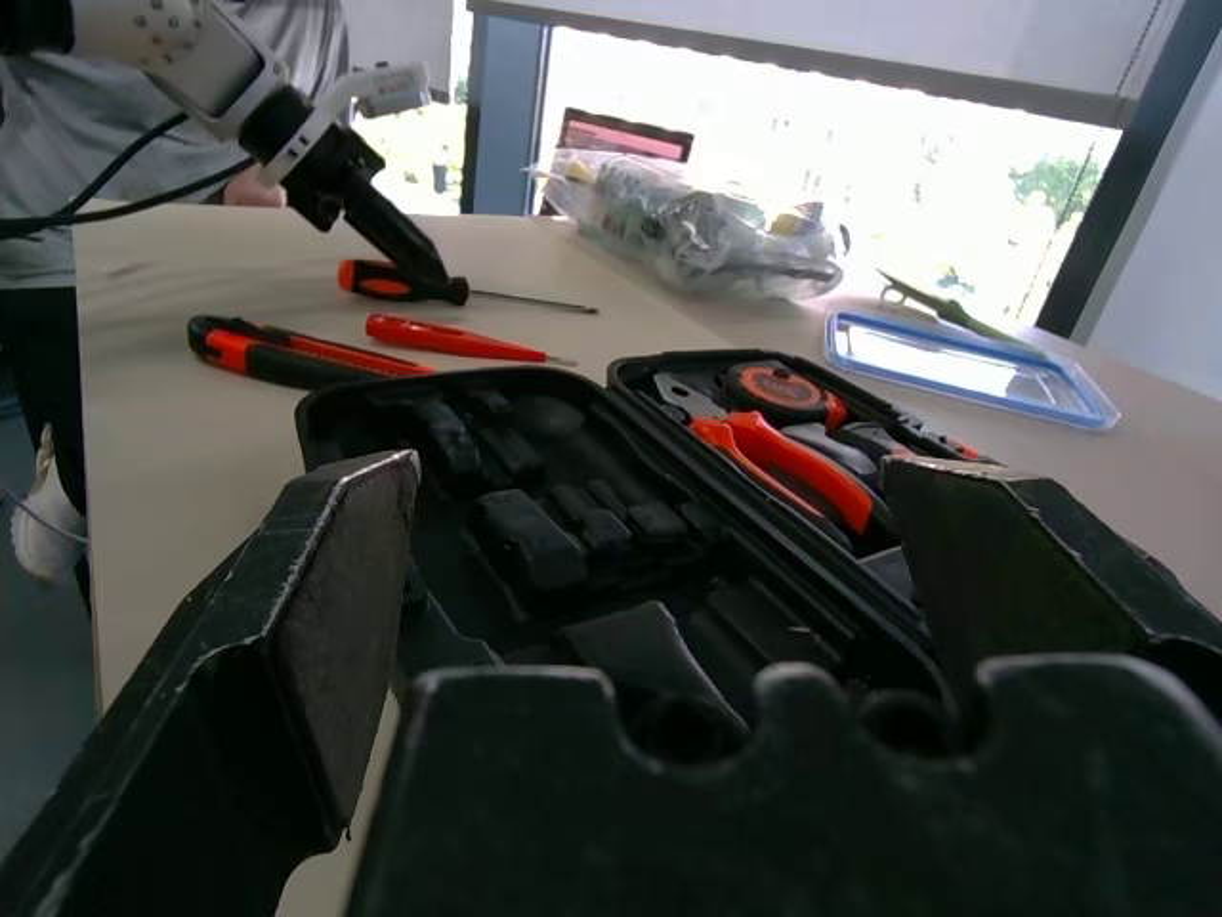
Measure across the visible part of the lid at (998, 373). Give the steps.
Actual size ≈ 20.1 cm
Edges: (827, 330), (1109, 401)
Size in the image = sqrt((1109 - 827)^2 + (401 - 330)^2) = 291 px
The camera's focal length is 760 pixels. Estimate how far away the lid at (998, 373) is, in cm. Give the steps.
Depth = focal length * actual size / size in the image = 760 * 20.1 / 291 = 52.5 cm
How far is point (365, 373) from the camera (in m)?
0.365
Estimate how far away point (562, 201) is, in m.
0.688
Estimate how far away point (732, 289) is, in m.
0.602
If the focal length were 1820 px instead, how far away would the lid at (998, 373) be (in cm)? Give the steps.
Depth = focal length * actual size / size in the image = 1820 * 20.1 / 291 = 125.7 cm
